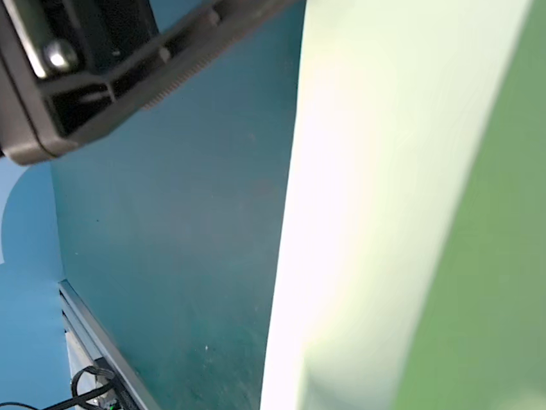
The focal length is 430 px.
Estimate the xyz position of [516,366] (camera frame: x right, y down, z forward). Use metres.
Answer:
(0.062, 0.038, 0.102)

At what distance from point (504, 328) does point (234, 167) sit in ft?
0.461

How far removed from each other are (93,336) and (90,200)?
0.553ft

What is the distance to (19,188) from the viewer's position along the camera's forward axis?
2.053ft

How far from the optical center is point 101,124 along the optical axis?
4.31 inches

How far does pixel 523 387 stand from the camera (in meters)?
0.101

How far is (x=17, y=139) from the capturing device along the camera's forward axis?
0.108 meters

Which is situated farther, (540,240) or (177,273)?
(177,273)

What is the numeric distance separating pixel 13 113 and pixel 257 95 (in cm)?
9.8

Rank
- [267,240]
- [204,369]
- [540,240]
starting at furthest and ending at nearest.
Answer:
[204,369]
[267,240]
[540,240]

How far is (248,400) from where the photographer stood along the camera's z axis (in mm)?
235

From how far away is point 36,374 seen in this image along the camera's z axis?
69.1 centimetres

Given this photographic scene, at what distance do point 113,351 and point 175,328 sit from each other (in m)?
0.194

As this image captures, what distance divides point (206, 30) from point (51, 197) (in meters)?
0.604

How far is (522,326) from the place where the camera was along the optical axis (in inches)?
3.92

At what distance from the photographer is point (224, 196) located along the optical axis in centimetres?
22.4

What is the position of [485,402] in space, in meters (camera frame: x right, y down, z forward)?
(0.058, 0.050, 0.110)

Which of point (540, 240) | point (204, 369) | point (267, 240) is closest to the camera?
point (540, 240)

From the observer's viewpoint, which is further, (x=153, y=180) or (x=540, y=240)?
(x=153, y=180)

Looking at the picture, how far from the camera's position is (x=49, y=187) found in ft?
2.101

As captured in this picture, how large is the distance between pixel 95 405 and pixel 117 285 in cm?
14.9

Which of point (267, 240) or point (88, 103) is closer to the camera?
point (88, 103)

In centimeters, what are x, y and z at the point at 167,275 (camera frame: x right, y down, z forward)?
(-6.9, 4.4, 31.1)
